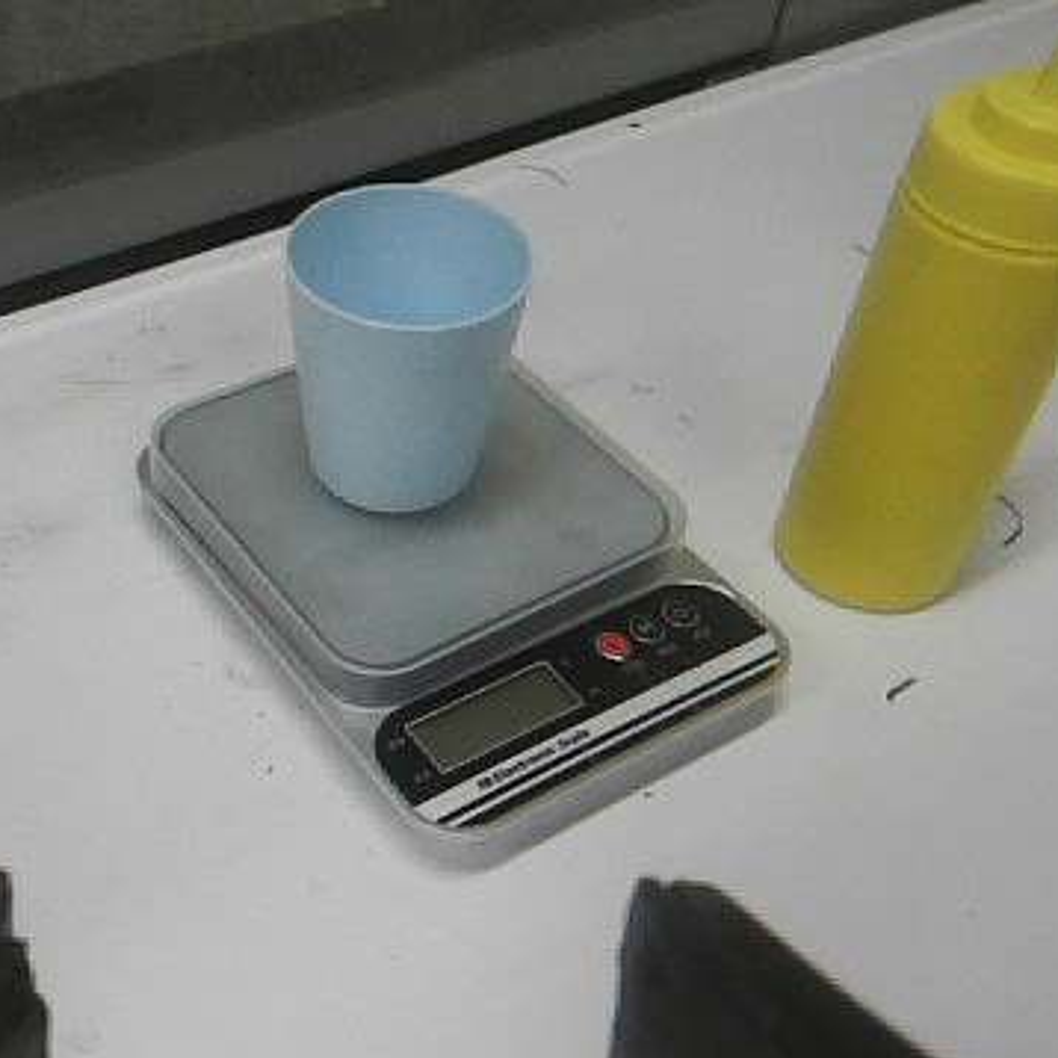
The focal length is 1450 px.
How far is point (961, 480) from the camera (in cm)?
46.7
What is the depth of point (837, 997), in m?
0.09
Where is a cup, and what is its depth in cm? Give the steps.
Pixel: (406, 273)
Edges: (407, 187), (407, 509)
Apparent span = 509 - 187 = 322 px
Real span ≈ 10.0 cm
Depth = focal length · real span / apparent span = 1450 · 10.0 / 322 = 45.0 cm
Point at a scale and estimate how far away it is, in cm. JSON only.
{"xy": [524, 648], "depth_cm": 45.9}
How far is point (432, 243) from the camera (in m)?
0.46
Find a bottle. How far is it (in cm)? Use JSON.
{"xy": [1029, 161], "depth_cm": 39.9}
